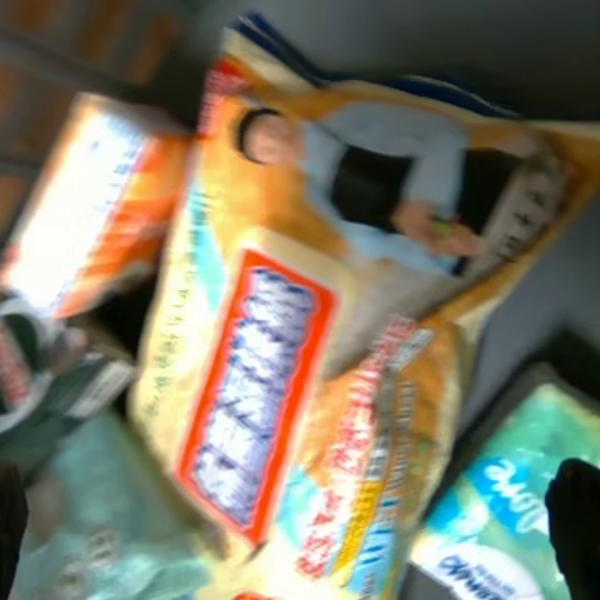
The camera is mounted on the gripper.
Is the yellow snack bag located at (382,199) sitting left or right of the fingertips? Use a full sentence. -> Measured against the claw, the yellow snack bag located at (382,199) lies right.
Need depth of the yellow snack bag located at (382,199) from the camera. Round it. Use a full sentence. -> The yellow snack bag located at (382,199) is at a depth of 6 in.
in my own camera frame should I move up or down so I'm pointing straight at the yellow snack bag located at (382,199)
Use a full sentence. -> For the fingers to point right at the yellow snack bag located at (382,199), the wrist-cam view says move up.
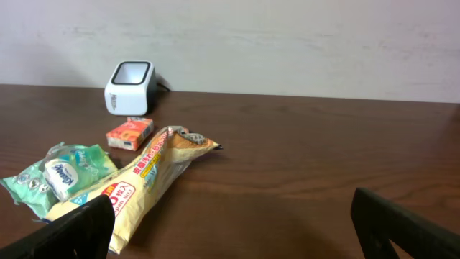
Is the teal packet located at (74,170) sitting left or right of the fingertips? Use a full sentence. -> Measured against the claw, the teal packet located at (74,170) lies left.
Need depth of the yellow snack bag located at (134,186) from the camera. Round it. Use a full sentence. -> The yellow snack bag located at (134,186) is at a depth of 9 in.
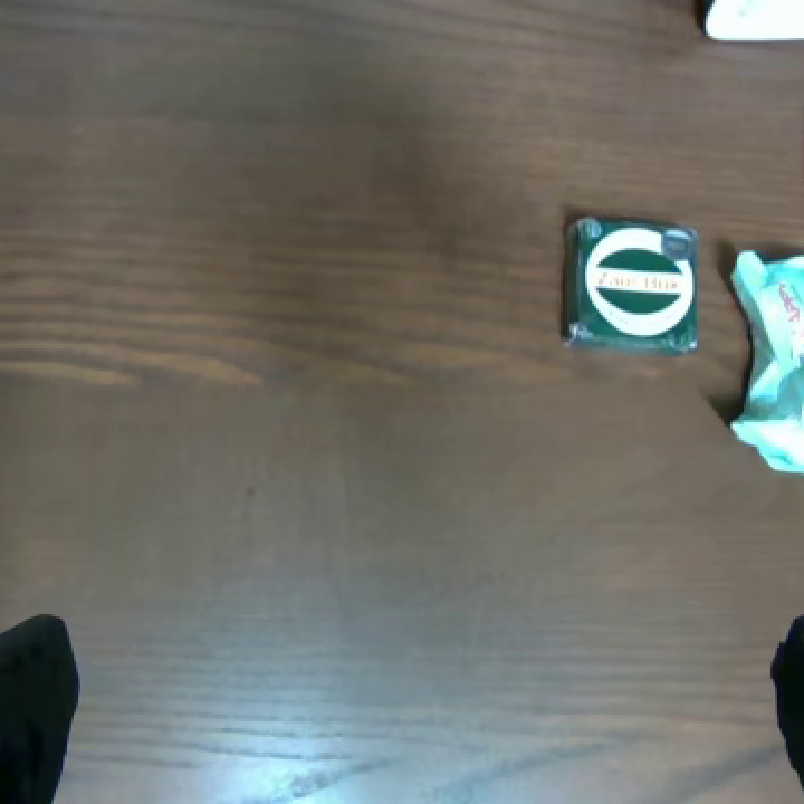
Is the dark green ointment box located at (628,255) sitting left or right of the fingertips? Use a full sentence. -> Measured against the claw, the dark green ointment box located at (628,255) lies right.
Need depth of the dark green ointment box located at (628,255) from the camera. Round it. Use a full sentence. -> The dark green ointment box located at (628,255) is at a depth of 15 in.
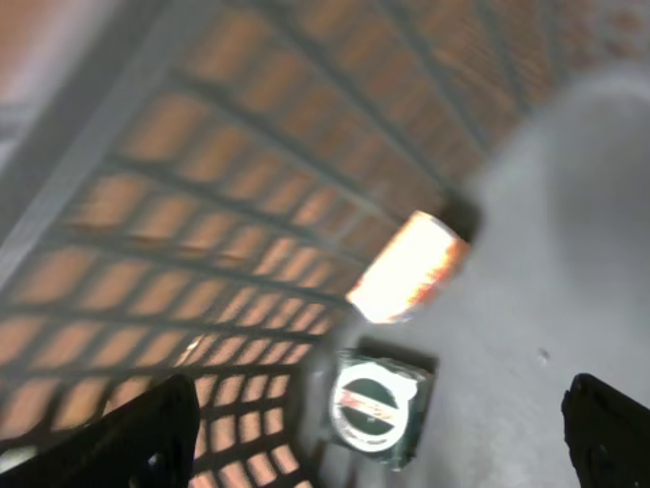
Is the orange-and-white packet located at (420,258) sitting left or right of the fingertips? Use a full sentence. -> Measured against the claw, the orange-and-white packet located at (420,258) lies right.
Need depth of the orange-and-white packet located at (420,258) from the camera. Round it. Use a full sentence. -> The orange-and-white packet located at (420,258) is at a depth of 11 in.
